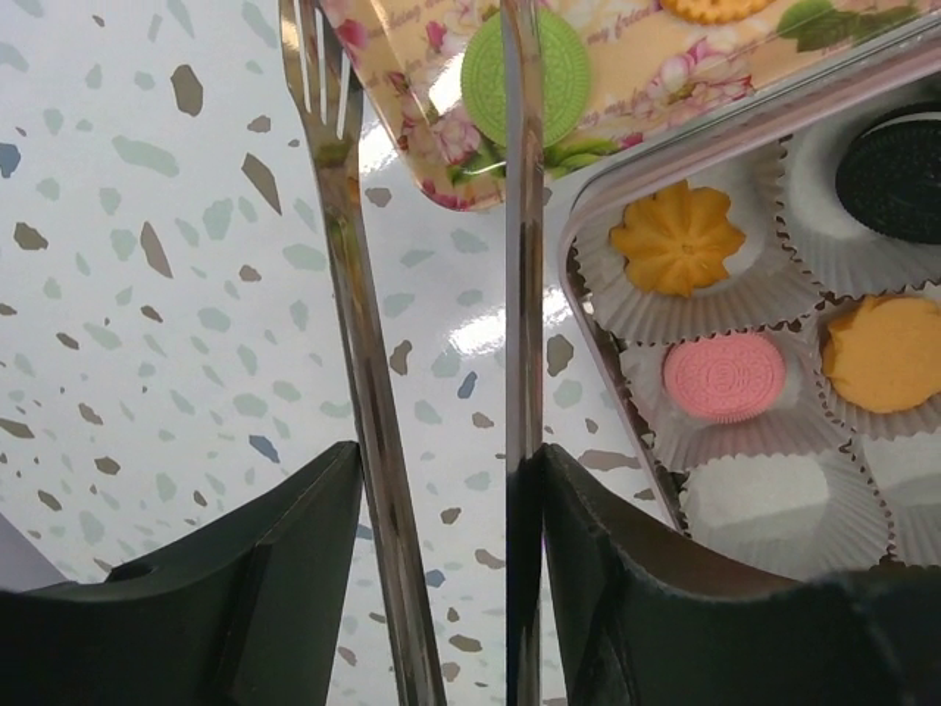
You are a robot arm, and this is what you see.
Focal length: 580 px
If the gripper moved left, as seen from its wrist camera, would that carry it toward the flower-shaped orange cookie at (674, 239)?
No
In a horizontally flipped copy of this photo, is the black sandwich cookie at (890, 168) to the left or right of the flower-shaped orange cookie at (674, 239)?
Left
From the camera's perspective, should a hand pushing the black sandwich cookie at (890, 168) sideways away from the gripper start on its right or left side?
Left
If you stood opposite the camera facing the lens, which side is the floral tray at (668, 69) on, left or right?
Left
